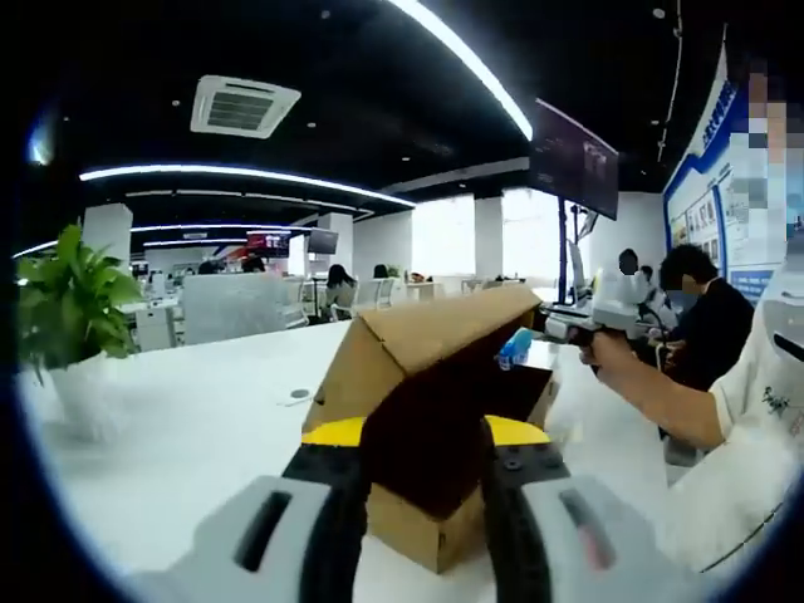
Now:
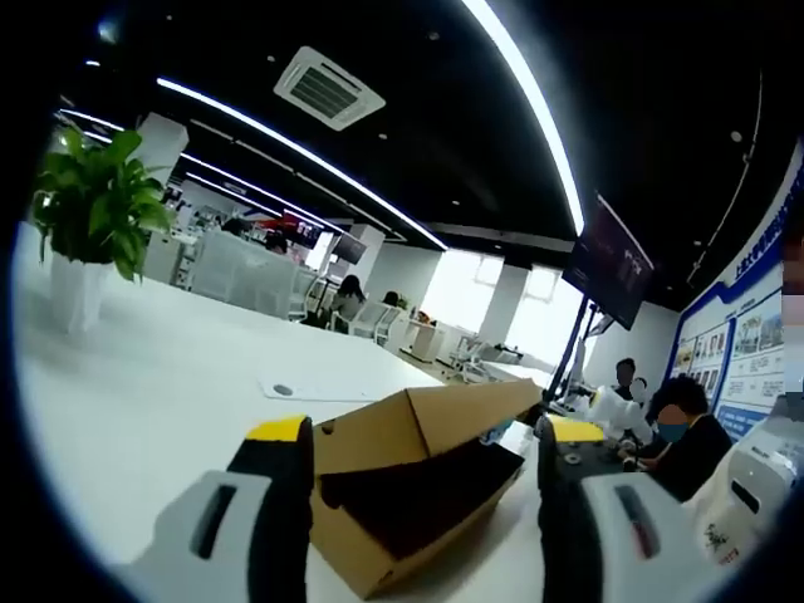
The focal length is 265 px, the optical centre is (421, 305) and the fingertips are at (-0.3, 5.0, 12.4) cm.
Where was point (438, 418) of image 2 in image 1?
[405, 335]
